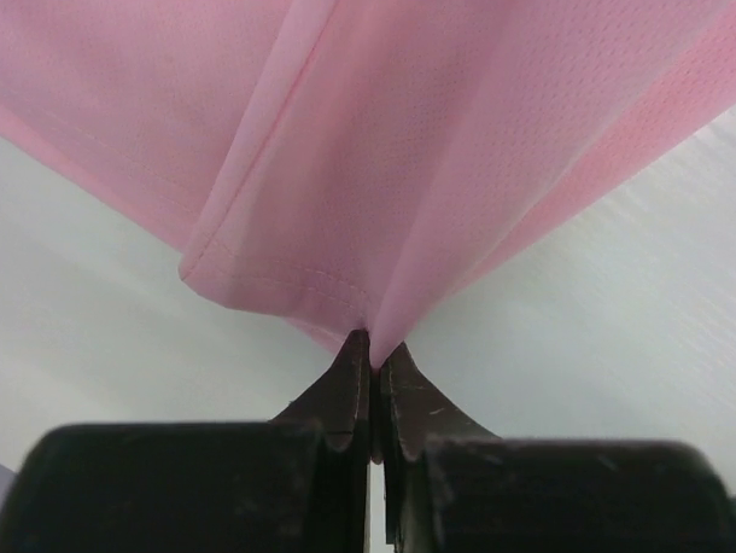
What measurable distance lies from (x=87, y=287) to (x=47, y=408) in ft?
0.343

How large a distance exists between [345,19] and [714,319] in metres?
0.120

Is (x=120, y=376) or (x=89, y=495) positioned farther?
(x=120, y=376)

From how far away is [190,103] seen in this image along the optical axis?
13.4 centimetres

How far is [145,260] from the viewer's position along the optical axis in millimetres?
165

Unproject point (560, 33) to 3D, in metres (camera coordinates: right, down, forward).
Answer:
(0.039, -0.050, 0.095)

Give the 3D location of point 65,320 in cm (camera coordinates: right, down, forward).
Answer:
(-12.6, 1.8, 19.6)

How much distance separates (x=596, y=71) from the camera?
96 mm

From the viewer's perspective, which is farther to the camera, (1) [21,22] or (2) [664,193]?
(1) [21,22]

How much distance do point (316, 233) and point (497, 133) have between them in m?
0.061

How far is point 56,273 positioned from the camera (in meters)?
0.181

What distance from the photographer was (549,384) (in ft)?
0.480

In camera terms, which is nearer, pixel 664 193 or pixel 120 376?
pixel 664 193

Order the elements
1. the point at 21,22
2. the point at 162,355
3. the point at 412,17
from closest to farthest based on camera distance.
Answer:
1. the point at 412,17
2. the point at 21,22
3. the point at 162,355

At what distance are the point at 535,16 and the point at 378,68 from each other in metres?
0.038

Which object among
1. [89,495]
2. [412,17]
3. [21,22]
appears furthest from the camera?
[21,22]

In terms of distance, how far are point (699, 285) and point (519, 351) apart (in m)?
0.050

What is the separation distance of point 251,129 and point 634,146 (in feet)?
0.311

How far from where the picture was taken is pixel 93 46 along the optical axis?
0.132m

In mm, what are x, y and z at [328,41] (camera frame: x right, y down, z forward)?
(-9, -56, 113)

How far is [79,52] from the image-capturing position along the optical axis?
134mm

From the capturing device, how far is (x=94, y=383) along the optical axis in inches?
8.54

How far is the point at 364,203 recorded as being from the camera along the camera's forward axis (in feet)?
0.441
